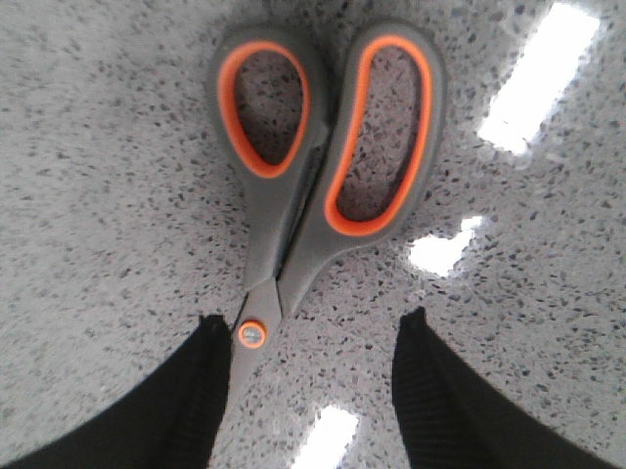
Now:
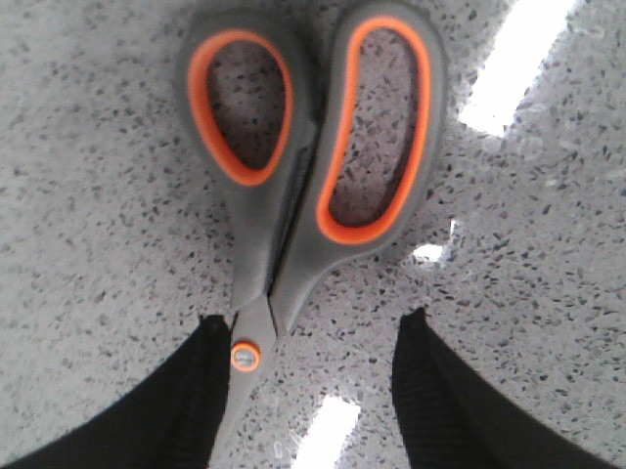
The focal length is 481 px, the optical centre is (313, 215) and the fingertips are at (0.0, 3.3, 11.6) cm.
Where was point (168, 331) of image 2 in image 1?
[184, 308]
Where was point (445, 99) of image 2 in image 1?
[445, 110]
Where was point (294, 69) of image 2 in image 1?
[312, 77]
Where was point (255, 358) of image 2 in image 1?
[261, 336]
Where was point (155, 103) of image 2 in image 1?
[187, 101]
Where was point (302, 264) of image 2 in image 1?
[309, 252]
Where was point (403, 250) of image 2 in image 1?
[401, 245]
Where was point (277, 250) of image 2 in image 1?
[287, 238]
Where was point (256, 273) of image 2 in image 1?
[267, 257]
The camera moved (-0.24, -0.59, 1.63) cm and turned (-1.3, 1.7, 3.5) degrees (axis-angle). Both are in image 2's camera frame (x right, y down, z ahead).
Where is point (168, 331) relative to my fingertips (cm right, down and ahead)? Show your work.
Match in image 1: (184, 308)
Lens distortion: small
With the camera's turn undone = (184, 308) rotated by (1.3, -1.7, -3.5) degrees = (175, 306)
Disparity in y = 306 - 331 = -25 px
Pixels from centre = 306 - 215 = 91 px
Depth = (focal length * move down - pixels from centre * move ahead) / disparity = (481 * (-0.59) - 91 * 1.63) / (-25) = (-283.79 - 148.33) / (-25) = -432.12 / (-25) = 17.3 cm
Right of the camera = (x - centre x) * depth / focal length = (168 - 313) * 17.3 / 481 = -5.2 cm
Down from the camera = (y - centre y) * depth / focal length = (331 - 215) * 17.3 / 481 = 4.2 cm
From the fingertips = (right, down, depth) - fingertips = (-5.2, 4.2, 17.3) - (0.0, 3.3, 11.6) = (-5.2, 0.9, 5.7) cm
Is that point where the fingertips would close? no
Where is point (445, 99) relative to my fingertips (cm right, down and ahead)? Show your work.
Match in image 1: (445, 110)
Lens distortion: small
With the camera's turn undone = (445, 110) rotated by (1.3, -1.7, -3.5) degrees = (423, 92)
Disparity in x = 423 - 445 = -22 px
Pixels from centre = 423 - 313 = 110 px
Depth = (focal length * move right - pixels from centre * move ahead) / disparity = (481 * (-0.24) - 110 * 1.63) / (-22) = (-115.44 - 179.3) / (-22) = -294.74 / (-22) = 13.4 cm
Right of the camera = (x - centre x) * depth / focal length = (445 - 313) * 13.4 / 481 = 3.7 cm
Down from the camera = (y - centre y) * depth / focal length = (99 - 215) * 13.4 / 481 = -3.2 cm
From the fingertips = (right, down, depth) - fingertips = (3.7, -3.2, 13.4) - (0.0, 3.3, 11.6) = (3.7, -6.5, 1.8) cm
Is that point where the fingertips would close? no
